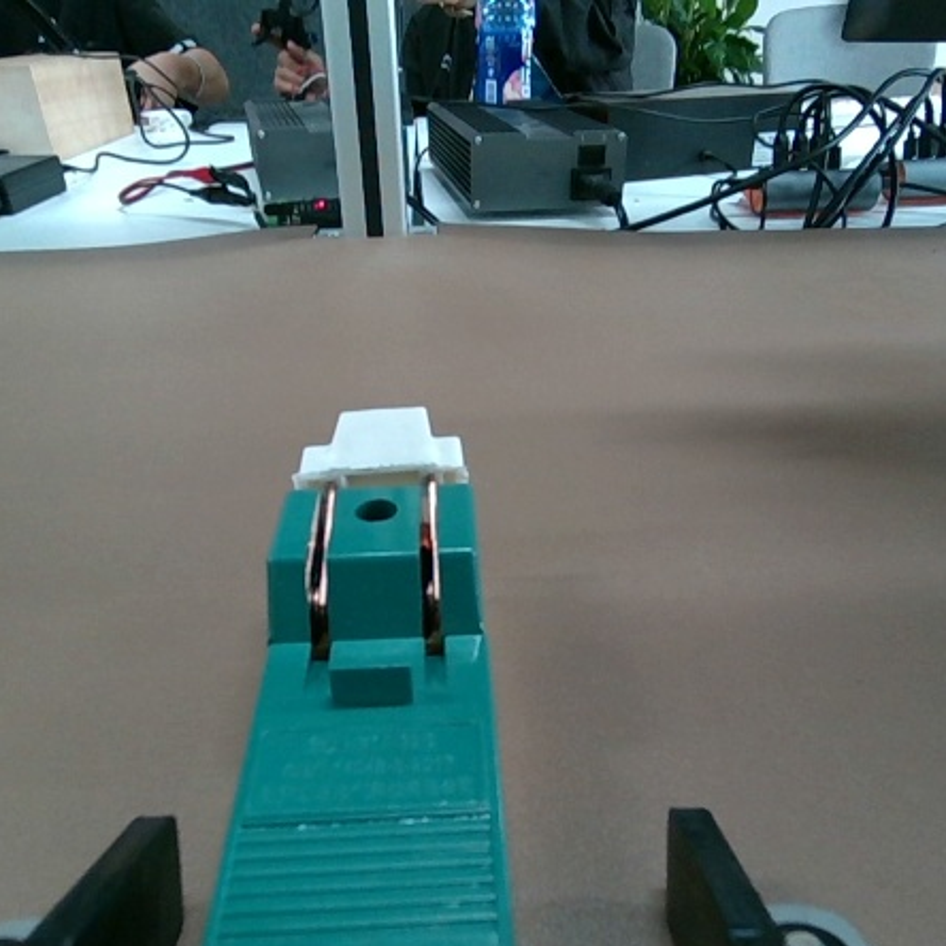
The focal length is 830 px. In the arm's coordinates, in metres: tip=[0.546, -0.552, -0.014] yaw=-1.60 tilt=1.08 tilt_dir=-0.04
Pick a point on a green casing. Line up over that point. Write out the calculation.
Green casing: pixel (361, 906)
Going straight down, the gripper lands at: (427, 832)
Gap right in the image ≈ -0.007 m
Gap up in the image ≈ -0.036 m
Image right, in the arm's axes = (cos(yaw), sin(yaw)) = (cos(-1.60), sin(-1.60)) = (-0.029, -1.000)
Image up, in the arm's axes = (-sin(yaw), cos(yaw)) = (1.000, -0.029)
Move = gap right · image right + gap up · image up = -0.007 · (-0.029, -1.000) + (-0.036) · (1.000, -0.029) = (-0.036, 0.008) m
New position = tip + move = (0.546, -0.552) + (-0.036, 0.008) = (0.510, -0.544) m
Distance to move = √((-0.036)² + 0.008²) = 0.037 m
Lined up before the move (within 0.02 m)? 0.037 ≥ 0.02, so no
